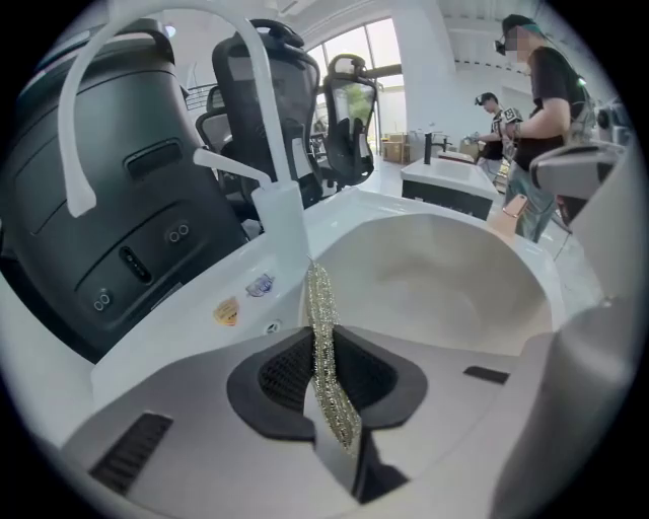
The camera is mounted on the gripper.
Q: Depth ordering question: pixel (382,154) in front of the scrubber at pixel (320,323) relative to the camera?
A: no
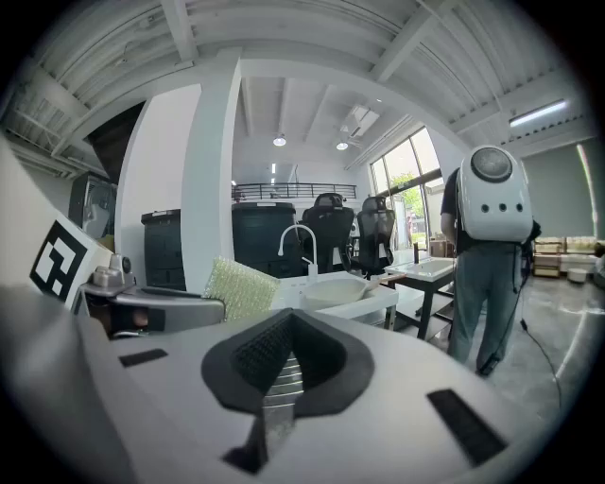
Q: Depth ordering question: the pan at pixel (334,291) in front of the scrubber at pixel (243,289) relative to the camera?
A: no
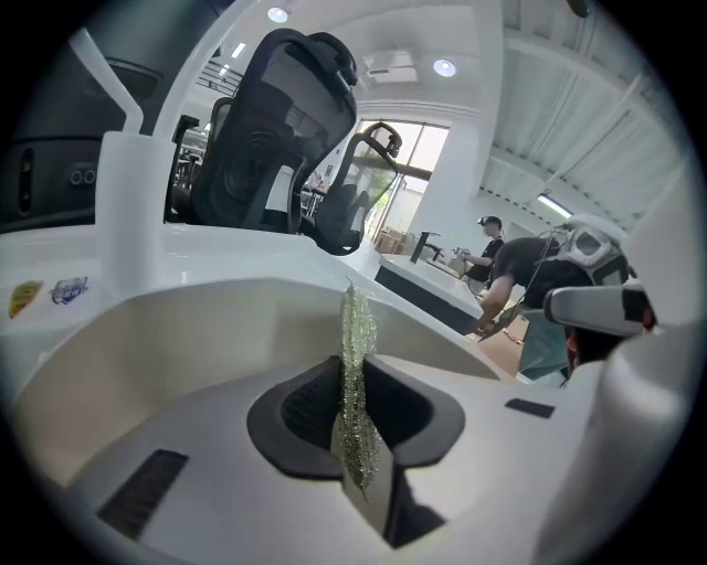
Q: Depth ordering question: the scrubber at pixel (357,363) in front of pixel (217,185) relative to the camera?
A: yes
